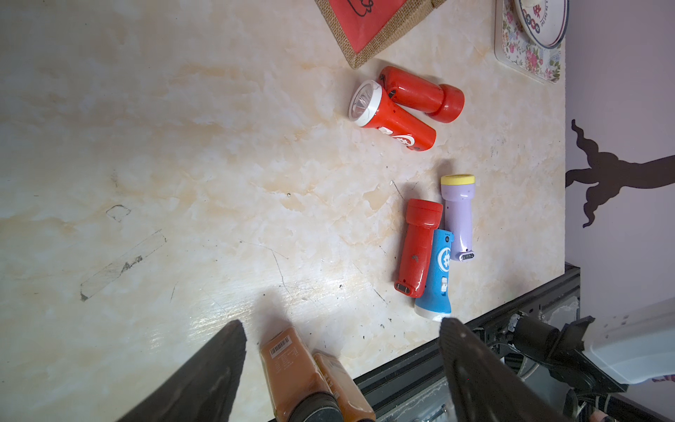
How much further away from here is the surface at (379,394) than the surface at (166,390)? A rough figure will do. 26 cm
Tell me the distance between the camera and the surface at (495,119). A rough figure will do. 43 cm
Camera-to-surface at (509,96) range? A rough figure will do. 45 cm
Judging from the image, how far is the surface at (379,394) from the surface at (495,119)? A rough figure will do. 46 cm
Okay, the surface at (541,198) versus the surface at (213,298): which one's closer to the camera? the surface at (213,298)
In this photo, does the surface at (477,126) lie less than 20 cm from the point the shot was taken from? no
